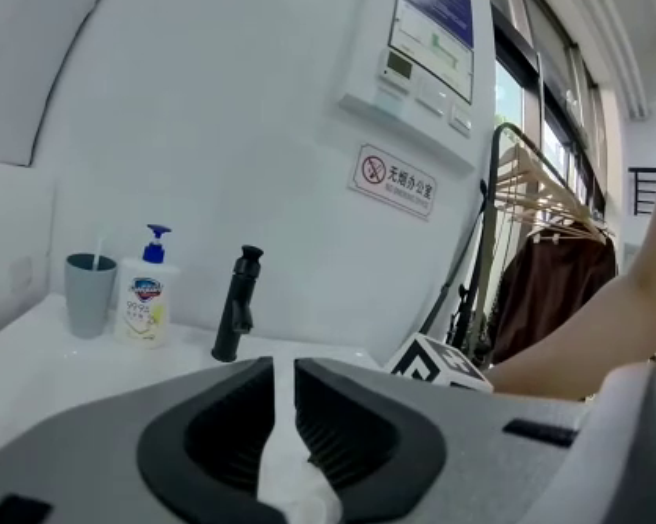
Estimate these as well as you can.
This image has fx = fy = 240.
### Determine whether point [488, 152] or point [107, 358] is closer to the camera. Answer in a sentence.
Comparing point [488, 152] with point [107, 358], the nearer to the camera is point [107, 358].

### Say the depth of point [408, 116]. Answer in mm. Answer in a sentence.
The depth of point [408, 116] is 491 millimetres.

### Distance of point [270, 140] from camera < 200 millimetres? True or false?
False.

